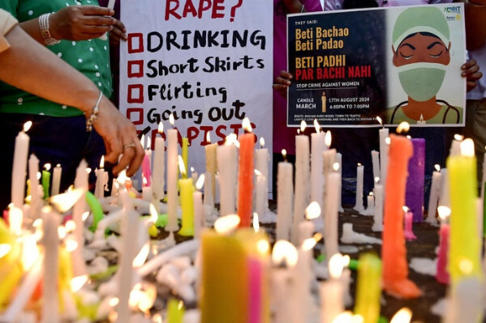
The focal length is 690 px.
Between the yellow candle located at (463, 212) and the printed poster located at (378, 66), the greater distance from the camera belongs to the printed poster.
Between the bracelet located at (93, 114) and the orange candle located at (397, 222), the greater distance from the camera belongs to the bracelet.
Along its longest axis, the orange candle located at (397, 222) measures 18 centimeters.
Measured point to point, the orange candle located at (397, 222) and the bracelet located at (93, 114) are 56 centimeters apart.
